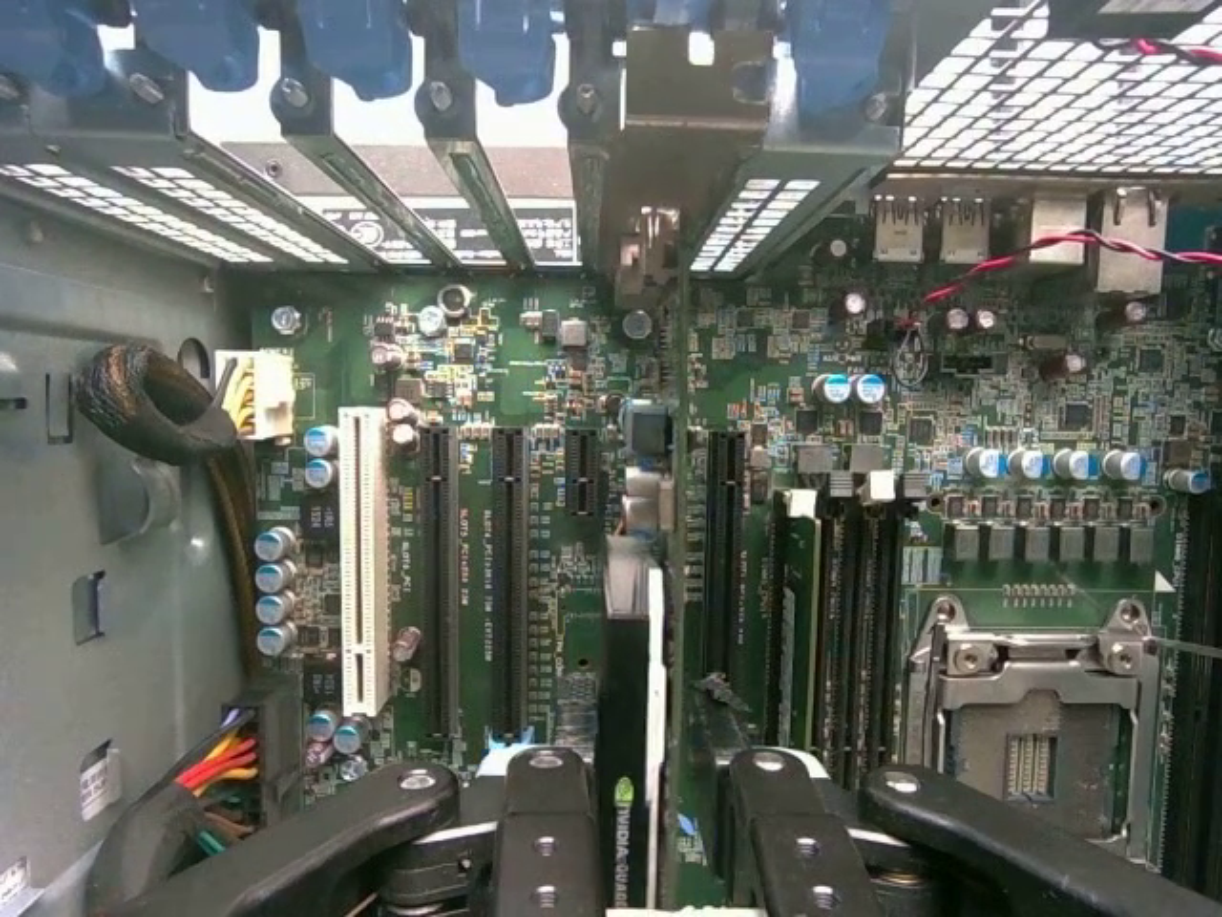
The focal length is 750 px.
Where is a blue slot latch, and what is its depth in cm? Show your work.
Location: (382, 37)
Edges: (306, 50), (411, 50)
Size in the image = 411 - 306 = 105 px
Real size: about 1.3 cm
Depth = focal length * real size / size in the image = 750 * 1.3 / 105 = 9.3 cm
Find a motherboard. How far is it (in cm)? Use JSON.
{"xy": [514, 362], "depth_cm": 21.6}
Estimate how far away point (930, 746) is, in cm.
22.2
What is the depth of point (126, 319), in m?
0.169
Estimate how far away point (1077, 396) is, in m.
0.218
